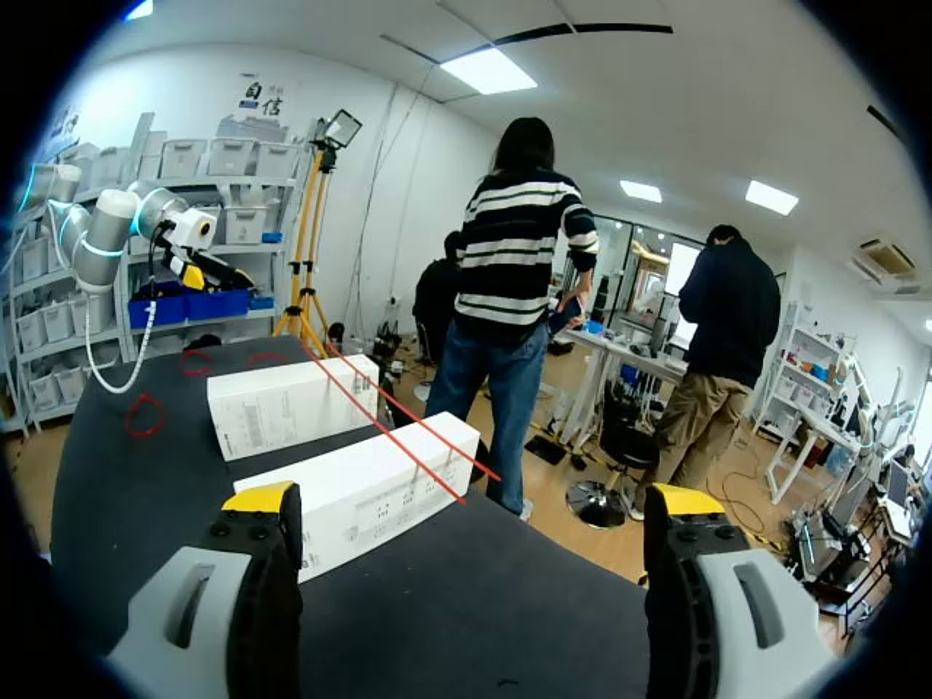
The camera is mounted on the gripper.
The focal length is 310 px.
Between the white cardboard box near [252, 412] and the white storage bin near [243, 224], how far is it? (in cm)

Around 154.0 centimetres

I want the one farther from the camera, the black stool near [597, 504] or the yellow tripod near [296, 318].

The yellow tripod

